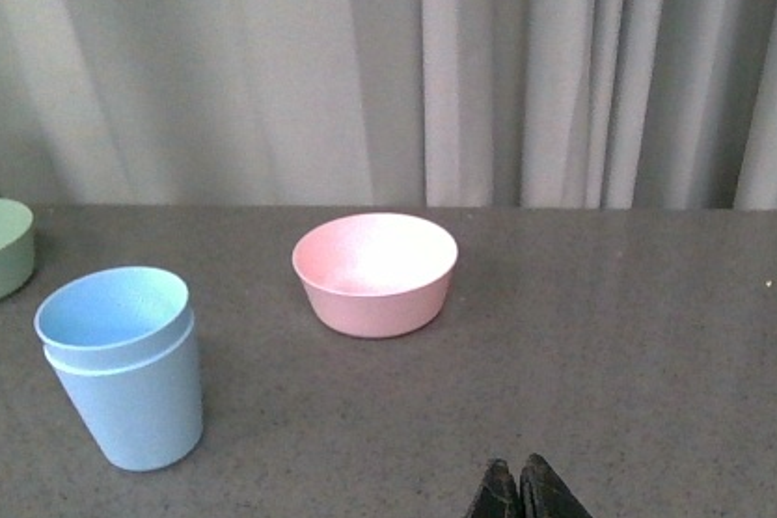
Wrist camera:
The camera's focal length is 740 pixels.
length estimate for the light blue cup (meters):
0.115
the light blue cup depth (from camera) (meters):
0.366
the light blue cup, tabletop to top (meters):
0.093
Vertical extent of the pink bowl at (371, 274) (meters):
0.046
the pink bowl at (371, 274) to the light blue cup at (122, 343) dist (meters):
0.252
